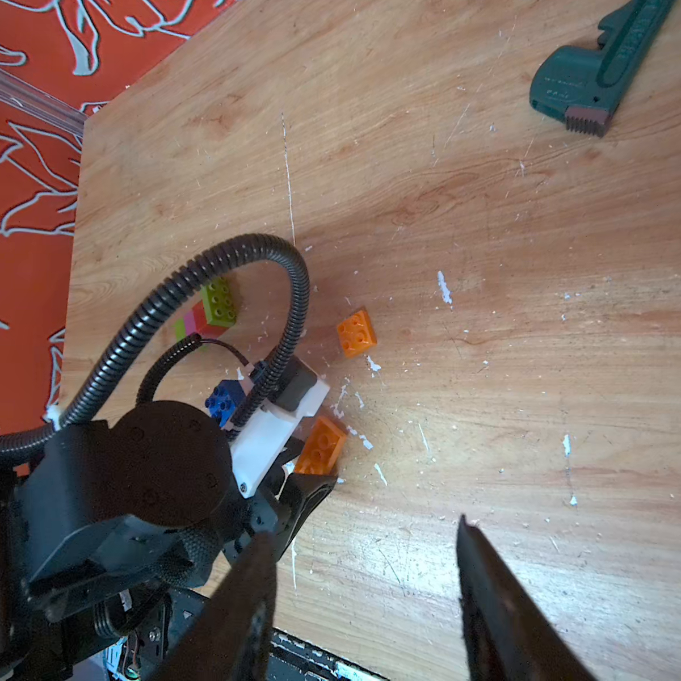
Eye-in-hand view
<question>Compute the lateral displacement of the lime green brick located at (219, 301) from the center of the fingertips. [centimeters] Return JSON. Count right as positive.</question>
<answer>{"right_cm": -17.3}</answer>
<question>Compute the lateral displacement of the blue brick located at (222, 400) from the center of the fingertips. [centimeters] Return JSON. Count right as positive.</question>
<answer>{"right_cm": -13.7}</answer>
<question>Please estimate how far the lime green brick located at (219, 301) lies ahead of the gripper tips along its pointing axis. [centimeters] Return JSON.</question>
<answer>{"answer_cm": 34.5}</answer>
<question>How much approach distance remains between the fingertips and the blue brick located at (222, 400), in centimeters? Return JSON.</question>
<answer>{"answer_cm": 22.8}</answer>
